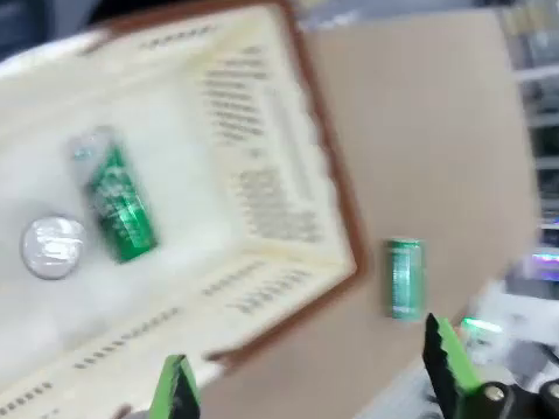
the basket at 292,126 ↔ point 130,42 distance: 15.2 cm
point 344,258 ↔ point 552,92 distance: 280.0 cm
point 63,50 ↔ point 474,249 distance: 81.0 cm
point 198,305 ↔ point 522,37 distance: 315.8 cm
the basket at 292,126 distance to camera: 35.2 cm
